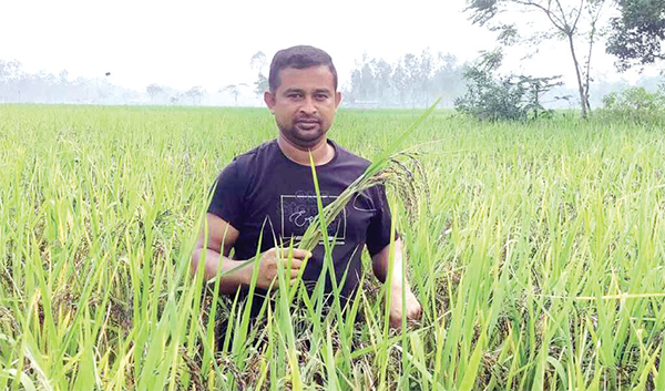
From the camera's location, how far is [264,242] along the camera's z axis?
1.39m

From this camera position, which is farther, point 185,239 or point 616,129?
point 616,129

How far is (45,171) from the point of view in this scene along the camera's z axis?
8.07ft

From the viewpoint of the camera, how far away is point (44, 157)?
3.01m

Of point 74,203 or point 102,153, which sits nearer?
point 74,203

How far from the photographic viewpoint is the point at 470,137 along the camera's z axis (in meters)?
5.18

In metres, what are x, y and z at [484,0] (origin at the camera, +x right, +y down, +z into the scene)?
(3.40, -4.35, 12.96)

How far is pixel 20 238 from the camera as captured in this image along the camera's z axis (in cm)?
121

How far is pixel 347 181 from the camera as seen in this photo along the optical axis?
4.65 feet

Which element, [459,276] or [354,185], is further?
[459,276]

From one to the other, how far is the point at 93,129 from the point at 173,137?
1.68 m

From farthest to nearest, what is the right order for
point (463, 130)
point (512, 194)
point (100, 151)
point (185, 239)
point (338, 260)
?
point (463, 130) > point (100, 151) > point (512, 194) > point (338, 260) > point (185, 239)

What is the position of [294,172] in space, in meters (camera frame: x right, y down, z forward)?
(-0.09, -0.06, 1.39)

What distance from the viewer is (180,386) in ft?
2.97

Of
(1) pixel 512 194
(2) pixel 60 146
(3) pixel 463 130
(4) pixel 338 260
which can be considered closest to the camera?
(4) pixel 338 260

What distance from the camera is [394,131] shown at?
636 centimetres

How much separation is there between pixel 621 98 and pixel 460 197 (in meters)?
10.6

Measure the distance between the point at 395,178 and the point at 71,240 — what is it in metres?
1.02

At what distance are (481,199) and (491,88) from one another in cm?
915

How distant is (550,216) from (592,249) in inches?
6.4

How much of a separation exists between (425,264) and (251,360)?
70cm

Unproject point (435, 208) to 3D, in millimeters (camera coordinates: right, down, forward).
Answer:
(358, 46, 2025)

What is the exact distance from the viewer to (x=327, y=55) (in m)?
1.39
